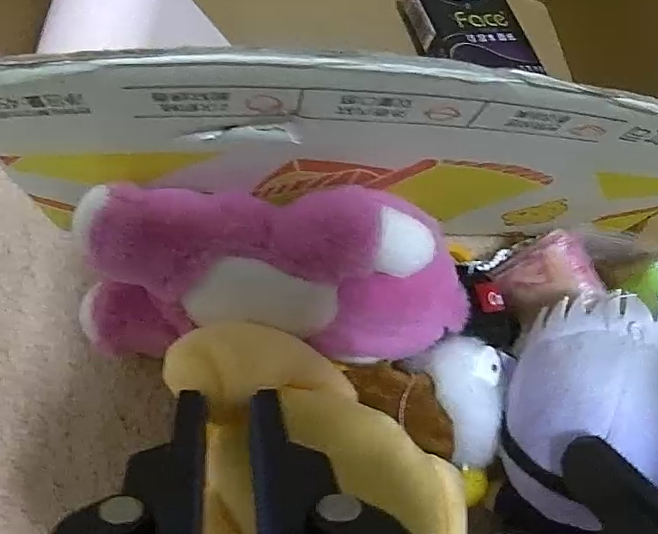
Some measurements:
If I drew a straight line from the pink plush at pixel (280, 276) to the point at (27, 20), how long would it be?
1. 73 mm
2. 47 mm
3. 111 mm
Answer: 3
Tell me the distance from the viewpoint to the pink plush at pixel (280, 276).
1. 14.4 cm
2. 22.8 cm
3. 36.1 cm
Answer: 1
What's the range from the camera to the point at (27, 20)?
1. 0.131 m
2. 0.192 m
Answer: 1
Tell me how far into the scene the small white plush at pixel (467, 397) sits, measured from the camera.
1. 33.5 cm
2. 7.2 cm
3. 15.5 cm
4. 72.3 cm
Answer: 3
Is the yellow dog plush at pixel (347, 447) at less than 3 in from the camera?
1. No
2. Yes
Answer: 1
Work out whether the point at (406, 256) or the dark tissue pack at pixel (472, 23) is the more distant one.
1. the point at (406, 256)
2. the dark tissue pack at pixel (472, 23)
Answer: 2
